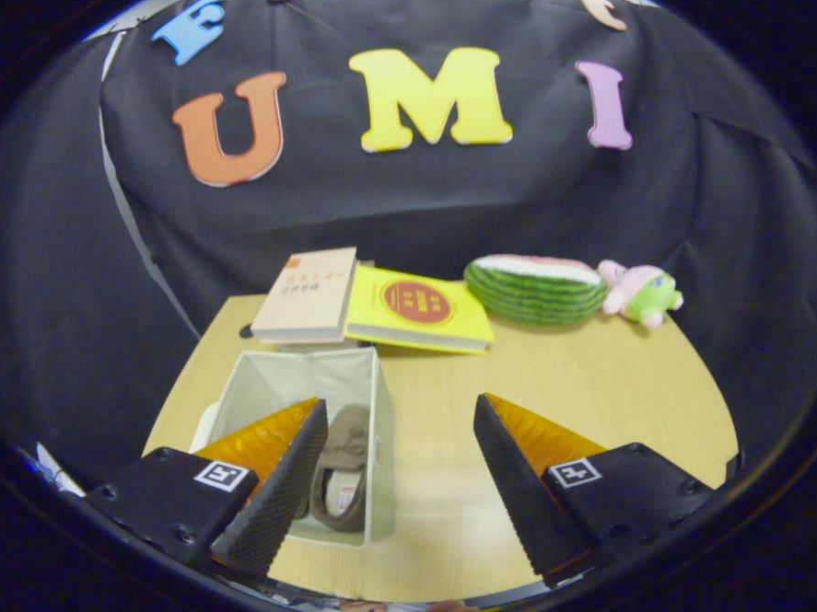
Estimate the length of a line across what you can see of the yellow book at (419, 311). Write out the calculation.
Actual span ≈ 26.8 cm
Edges: (349, 300), (488, 323)
Apparent span = √((488 - 349)² + (323 - 300)²) = 141 px
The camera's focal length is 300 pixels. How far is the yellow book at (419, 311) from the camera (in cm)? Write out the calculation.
Distance = focal length × actual span / apparent span = 300 × 26.8 / 141 = 57.0 cm
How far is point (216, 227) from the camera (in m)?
0.72
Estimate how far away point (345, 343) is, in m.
0.52
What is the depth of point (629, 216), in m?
0.70
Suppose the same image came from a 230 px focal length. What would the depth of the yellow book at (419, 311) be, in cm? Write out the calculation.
Distance = focal length × actual span / apparent span = 230 × 26.8 / 141 = 43.7 cm
